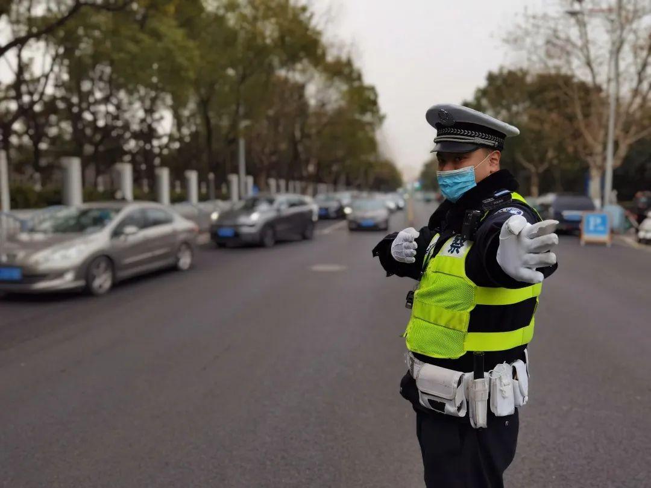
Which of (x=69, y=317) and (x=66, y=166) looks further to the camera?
(x=66, y=166)

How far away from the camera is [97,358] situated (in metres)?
5.51

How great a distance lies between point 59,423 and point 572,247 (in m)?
15.7

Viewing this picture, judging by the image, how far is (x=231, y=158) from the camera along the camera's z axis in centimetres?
5444

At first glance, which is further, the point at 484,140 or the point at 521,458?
the point at 521,458

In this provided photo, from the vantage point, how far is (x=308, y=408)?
4250mm

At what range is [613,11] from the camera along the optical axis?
81.3 ft

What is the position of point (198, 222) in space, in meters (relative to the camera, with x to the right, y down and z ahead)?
(-5.13, -0.86, 24.12)

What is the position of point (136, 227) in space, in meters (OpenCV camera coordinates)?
(-3.17, -0.28, 10.01)

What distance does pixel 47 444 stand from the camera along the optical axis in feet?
11.9

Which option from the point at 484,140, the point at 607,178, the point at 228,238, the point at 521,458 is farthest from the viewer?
the point at 607,178

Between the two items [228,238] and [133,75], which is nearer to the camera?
[228,238]

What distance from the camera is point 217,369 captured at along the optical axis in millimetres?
5203

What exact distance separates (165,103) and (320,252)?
2455cm

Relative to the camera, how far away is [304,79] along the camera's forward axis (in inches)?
1507

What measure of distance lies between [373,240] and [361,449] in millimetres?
15937

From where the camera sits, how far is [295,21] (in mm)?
28406

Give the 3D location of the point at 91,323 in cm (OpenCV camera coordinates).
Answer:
(-275, 93, 703)

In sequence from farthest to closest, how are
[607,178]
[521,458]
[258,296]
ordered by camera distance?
[607,178] → [258,296] → [521,458]

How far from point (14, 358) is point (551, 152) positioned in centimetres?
4905

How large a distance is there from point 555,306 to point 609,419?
13.9 feet

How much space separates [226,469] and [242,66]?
89.7ft

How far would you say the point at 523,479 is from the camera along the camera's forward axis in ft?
10.5
